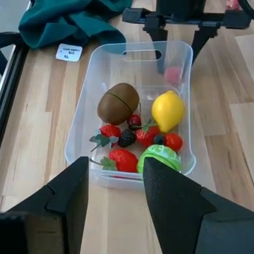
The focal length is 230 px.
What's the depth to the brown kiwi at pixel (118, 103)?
31.7 cm.
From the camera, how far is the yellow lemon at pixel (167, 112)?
29.6 cm.
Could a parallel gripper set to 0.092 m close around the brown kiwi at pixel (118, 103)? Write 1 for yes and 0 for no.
1
